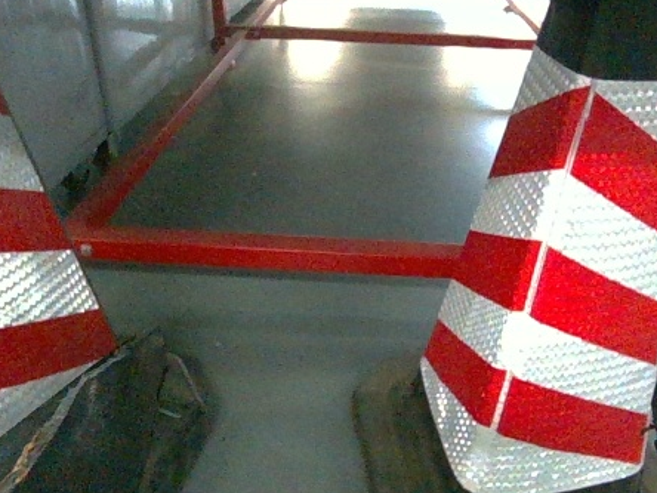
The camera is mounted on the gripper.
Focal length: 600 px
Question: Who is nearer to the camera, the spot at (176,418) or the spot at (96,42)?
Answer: The spot at (176,418), I think.

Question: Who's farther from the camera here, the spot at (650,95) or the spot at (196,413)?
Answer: The spot at (196,413) is farther.

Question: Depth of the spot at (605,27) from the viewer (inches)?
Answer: Its depth is about 16.1 in.

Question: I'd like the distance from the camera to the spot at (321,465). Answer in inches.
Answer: Approximately 28.7 in.

